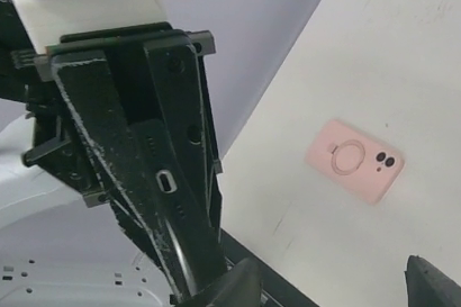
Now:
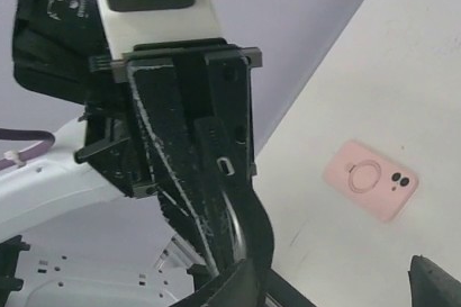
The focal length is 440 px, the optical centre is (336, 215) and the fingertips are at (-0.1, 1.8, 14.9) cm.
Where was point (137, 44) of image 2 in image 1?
[64, 34]
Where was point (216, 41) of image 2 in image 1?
[159, 26]
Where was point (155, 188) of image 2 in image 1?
[107, 196]
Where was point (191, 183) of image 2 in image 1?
[140, 193]
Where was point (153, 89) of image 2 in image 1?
[84, 88]
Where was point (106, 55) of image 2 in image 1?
[29, 49]
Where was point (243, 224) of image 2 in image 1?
[187, 252]
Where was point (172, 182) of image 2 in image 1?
[119, 193]
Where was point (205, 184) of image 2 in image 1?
[158, 195]
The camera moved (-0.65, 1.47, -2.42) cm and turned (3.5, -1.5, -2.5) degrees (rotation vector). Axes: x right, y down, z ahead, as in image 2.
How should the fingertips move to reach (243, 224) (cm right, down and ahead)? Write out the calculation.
Same point in image 1: (187, 252)
Lens distortion: small
Corrected for the turn = (187, 252) rotated by (-3.5, 1.5, 2.5) degrees = (197, 273)
Shift in y = 273 − 224 = 49 px
Pixels from centre = 273 − 215 = 58 px
Depth = (focal length × move down − pixels from centre × move ahead) / shift = (440 × 1.47 − 58 × (-2.42)) / 49 = (646.8 − (-140.36)) / 49 = 787.16 / 49 = 16.1 cm
Right of the camera = (x − centre x) × depth / focal length = (243 − 336) × 16.1 / 440 = -3.4 cm
Down from the camera = (y − centre y) × depth / focal length = (224 − 215) × 16.1 / 440 = 0.3 cm
Offset = (right, down, depth) − fingertips = (-3.4, 0.3, 16.1) − (-0.1, 1.8, 14.9) = (-3.3, -1.5, 1.2) cm
Would the fingertips close on that exact spot? no
